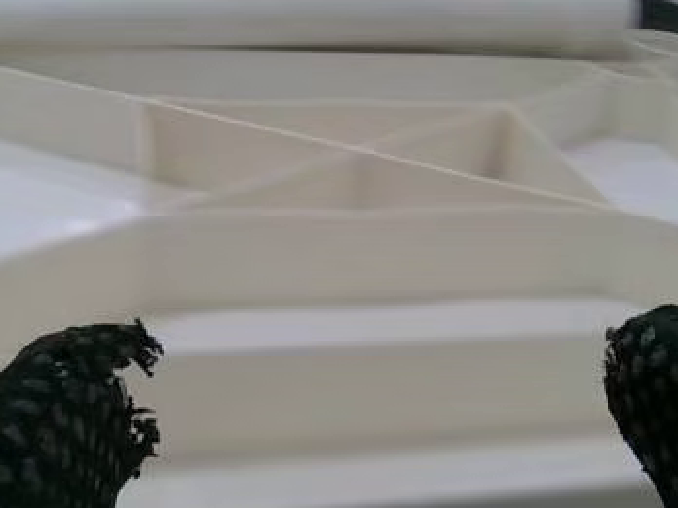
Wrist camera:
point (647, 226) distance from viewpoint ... 23.4 centimeters
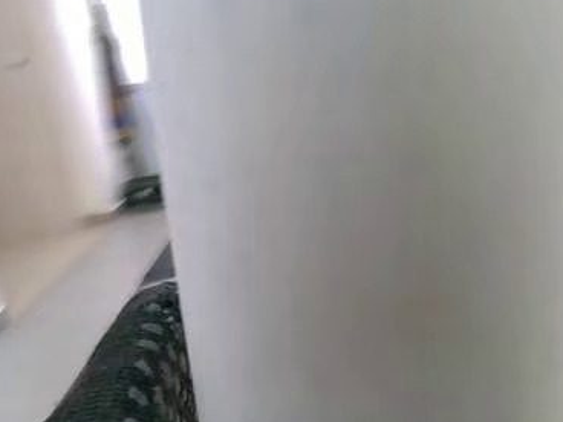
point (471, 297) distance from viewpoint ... 5.4 centimeters
